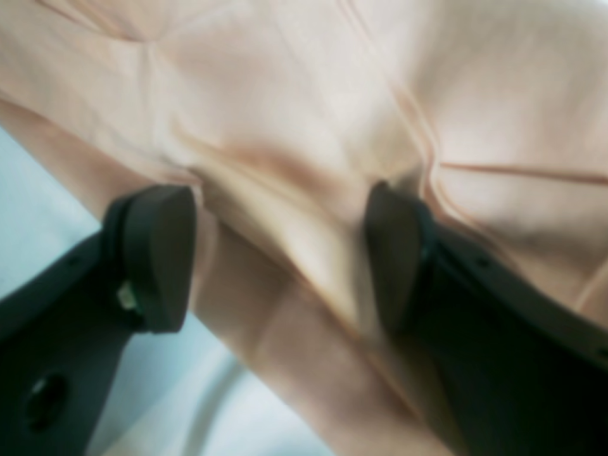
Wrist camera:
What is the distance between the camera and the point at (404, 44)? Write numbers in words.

eleven centimetres

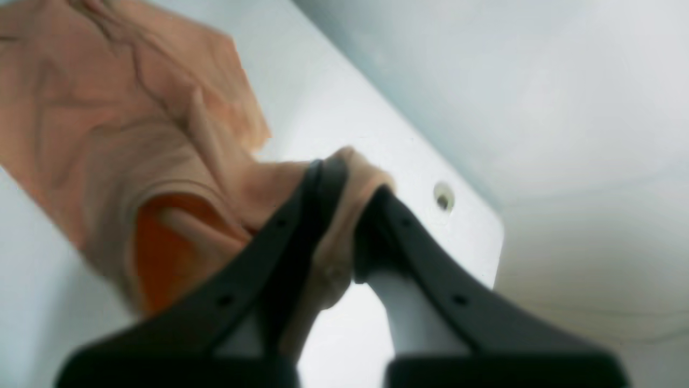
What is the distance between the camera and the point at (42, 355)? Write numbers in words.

twenty-seven centimetres

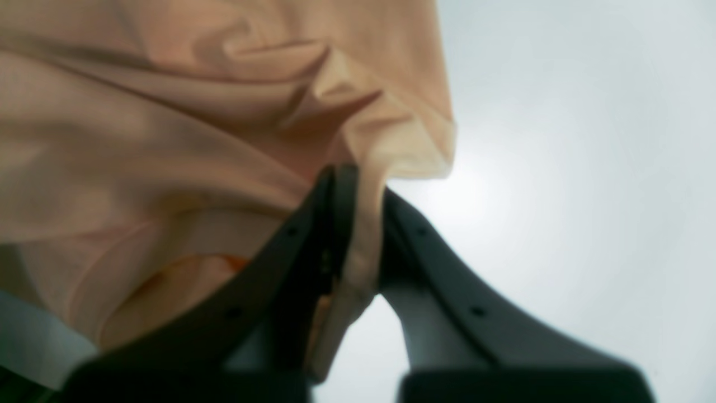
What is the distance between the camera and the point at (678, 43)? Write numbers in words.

nineteen centimetres

